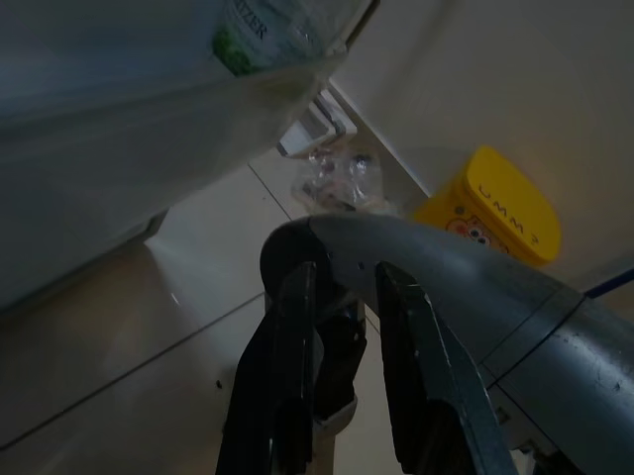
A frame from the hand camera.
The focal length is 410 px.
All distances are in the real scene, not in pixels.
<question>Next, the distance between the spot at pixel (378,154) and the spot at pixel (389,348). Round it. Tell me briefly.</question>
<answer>It's about 98 cm.</answer>
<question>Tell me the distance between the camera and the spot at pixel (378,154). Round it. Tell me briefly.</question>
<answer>I'd say 104 cm.</answer>
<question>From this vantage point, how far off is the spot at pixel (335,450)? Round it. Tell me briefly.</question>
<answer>The spot at pixel (335,450) sits about 58 cm away.</answer>
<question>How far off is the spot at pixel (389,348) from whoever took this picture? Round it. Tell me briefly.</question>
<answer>Looks like 9 cm.</answer>
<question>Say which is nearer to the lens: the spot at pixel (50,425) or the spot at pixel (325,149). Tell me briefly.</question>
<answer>The spot at pixel (50,425), by the look of it.</answer>
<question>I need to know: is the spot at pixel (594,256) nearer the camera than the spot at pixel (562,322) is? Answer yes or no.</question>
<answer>no</answer>
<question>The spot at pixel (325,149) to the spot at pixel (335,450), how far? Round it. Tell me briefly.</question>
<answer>Somewhere around 65 cm.</answer>
